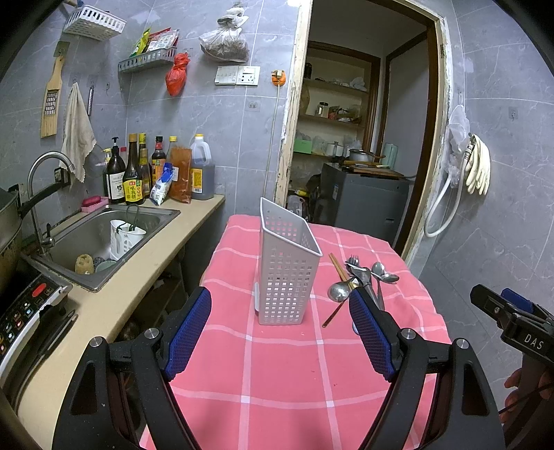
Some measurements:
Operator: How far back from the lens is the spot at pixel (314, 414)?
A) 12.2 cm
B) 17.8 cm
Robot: B)
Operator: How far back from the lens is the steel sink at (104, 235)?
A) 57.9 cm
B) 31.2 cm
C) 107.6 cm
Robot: A)
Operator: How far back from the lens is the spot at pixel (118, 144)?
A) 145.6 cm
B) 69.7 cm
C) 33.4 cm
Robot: B)
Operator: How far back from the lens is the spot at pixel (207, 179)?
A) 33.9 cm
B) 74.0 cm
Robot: B)
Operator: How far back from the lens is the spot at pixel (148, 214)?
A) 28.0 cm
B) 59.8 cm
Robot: B)
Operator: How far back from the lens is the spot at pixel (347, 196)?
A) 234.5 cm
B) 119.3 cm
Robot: B)
